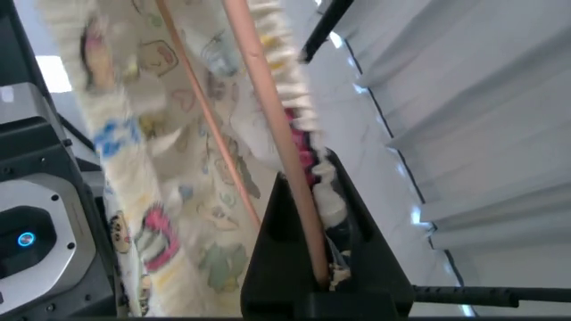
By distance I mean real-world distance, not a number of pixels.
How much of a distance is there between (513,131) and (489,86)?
0.632 ft

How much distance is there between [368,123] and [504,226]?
75.2cm

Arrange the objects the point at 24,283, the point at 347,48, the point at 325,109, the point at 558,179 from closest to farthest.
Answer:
the point at 24,283 < the point at 558,179 < the point at 325,109 < the point at 347,48

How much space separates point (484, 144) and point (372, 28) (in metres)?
0.815

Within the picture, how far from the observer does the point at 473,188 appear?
4.155ft

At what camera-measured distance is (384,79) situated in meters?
1.538

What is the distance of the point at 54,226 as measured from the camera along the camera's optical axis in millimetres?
325

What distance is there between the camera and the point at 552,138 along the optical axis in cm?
98.5

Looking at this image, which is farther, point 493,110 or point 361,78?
point 361,78

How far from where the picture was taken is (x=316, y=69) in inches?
60.99

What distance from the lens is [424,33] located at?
128.1 centimetres

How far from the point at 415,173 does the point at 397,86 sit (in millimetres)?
463

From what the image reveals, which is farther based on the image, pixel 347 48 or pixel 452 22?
pixel 347 48

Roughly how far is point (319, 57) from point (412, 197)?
89.5 centimetres

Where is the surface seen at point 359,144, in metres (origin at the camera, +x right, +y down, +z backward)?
(0.389, -0.085, -1.479)

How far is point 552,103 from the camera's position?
0.965 meters

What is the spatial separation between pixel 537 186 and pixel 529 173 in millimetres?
61

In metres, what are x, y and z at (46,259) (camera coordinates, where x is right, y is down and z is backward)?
(-0.262, 0.109, -0.315)

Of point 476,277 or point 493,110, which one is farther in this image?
point 476,277

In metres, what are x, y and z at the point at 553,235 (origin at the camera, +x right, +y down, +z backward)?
(0.968, 0.267, -1.025)

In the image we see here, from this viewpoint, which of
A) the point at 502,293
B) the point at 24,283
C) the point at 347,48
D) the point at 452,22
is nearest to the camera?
the point at 24,283

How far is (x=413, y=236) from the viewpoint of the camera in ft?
4.584

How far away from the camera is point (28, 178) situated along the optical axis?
13.15 inches
